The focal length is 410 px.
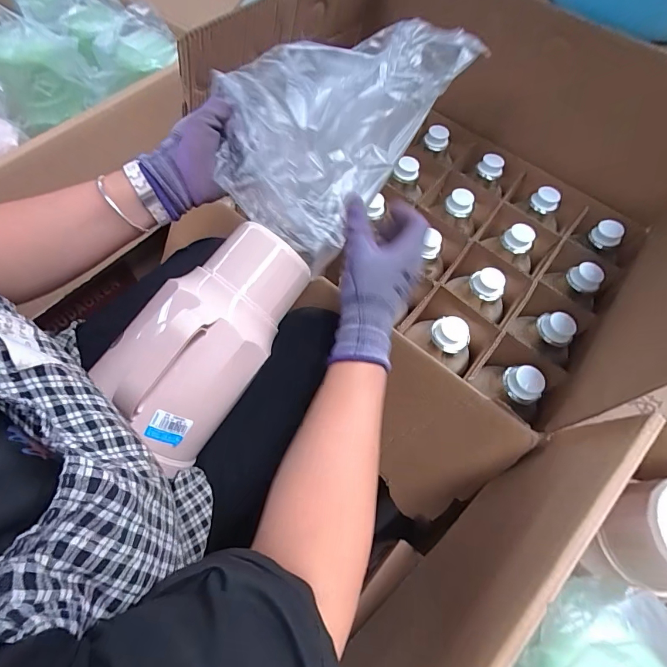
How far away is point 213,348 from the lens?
36.5cm

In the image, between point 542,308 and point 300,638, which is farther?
point 542,308

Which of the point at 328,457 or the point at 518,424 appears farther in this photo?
the point at 518,424

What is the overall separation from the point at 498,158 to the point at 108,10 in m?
0.718

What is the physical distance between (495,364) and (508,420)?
0.120 m

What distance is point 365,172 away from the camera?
18.36 inches

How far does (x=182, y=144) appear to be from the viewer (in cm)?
38.0

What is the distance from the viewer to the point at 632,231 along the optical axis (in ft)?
2.342

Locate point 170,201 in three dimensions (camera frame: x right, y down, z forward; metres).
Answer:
(-0.161, -0.130, 0.388)

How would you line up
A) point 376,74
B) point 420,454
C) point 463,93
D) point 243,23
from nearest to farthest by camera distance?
point 376,74
point 243,23
point 420,454
point 463,93

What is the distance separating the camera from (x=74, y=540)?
0.167 metres

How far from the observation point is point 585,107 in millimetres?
856

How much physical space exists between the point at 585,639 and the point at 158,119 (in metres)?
0.730

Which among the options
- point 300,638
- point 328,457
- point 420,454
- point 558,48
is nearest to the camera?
point 300,638

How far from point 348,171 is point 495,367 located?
0.373 metres

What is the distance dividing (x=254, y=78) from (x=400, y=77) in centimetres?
18.3

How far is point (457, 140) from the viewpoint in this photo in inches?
33.39

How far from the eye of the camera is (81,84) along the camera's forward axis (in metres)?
0.628

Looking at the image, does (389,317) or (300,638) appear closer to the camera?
(300,638)

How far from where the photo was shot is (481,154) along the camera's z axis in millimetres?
786

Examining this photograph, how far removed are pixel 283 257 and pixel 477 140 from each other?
0.626 metres

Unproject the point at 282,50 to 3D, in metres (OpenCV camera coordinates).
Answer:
(-0.051, -0.281, 0.394)

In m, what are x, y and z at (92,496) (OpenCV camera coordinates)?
(-0.102, 0.069, 0.167)
